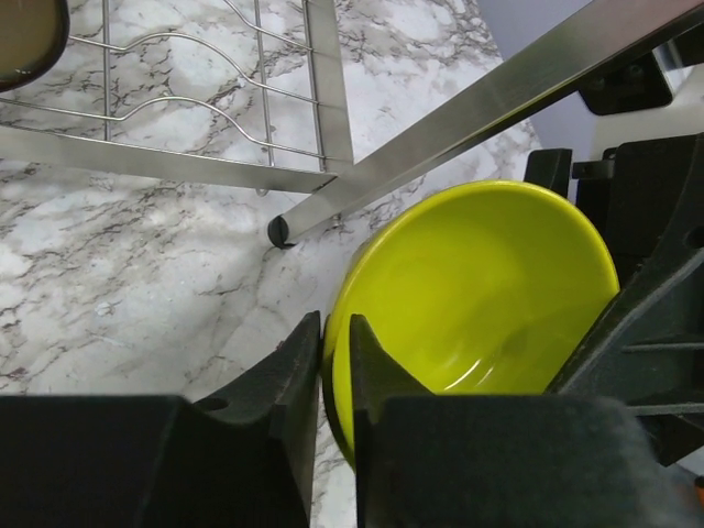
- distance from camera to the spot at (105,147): 171 mm.
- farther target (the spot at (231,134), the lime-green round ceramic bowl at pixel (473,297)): The spot at (231,134).
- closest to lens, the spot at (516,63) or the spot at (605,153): The spot at (516,63).
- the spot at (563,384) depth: 143 mm.
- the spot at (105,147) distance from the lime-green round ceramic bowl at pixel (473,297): 162 mm.
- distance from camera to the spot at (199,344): 250 mm.
